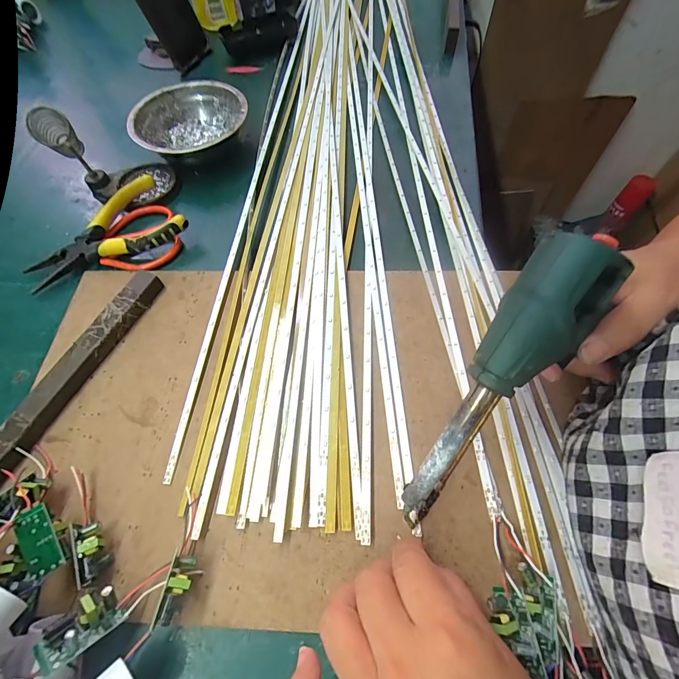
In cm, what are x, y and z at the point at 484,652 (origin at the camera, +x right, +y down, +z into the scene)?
(6.2, 13.3, 15.1)

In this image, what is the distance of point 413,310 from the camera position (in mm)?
305

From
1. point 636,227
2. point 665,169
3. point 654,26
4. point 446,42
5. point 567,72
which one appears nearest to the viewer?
point 446,42

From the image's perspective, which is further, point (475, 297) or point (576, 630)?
point (475, 297)

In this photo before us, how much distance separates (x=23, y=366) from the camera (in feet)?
0.966

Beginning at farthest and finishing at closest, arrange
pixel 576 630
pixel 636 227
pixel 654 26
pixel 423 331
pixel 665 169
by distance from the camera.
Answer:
1. pixel 636 227
2. pixel 665 169
3. pixel 654 26
4. pixel 423 331
5. pixel 576 630

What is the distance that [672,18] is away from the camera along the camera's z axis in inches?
23.73

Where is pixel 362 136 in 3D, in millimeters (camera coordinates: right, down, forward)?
(26, -233, 404)

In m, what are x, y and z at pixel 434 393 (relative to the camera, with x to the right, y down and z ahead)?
(0.073, 0.041, 0.271)

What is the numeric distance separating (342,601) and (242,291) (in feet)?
0.788

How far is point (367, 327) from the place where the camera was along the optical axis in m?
0.298

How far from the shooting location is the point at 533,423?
25.4 cm

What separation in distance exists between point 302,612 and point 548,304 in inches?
8.75

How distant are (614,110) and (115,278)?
3.162 feet

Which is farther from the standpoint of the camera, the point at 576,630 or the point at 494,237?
the point at 494,237

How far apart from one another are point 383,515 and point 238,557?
0.317 ft

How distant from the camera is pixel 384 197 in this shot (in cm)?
36.4

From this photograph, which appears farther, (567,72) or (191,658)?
(567,72)

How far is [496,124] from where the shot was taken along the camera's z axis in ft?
2.776

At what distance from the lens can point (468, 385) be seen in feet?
0.883

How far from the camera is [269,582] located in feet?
0.718

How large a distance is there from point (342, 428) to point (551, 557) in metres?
0.151

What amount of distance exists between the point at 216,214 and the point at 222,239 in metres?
0.039
